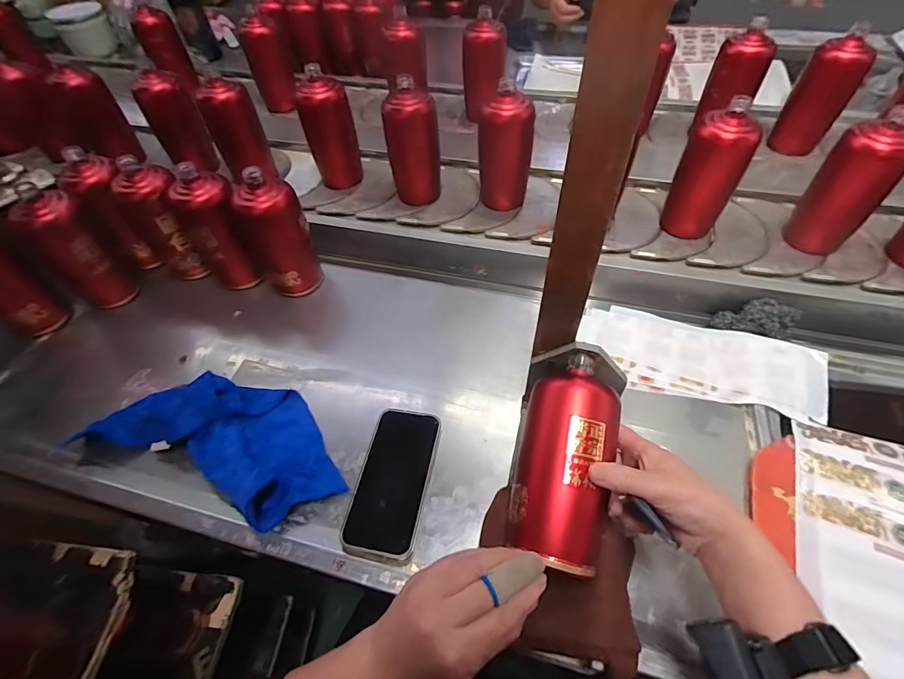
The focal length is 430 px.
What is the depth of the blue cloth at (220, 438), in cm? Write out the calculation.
Endpoints: (71, 438), (347, 491)
Physical size ≈ 32.2 cm
Size in the image = √((347 - 71)² + (491 - 438)²) = 281 px
Distance from the camera = focal length · physical size / size in the image = 430 · 32.2 / 281 = 49.3 cm
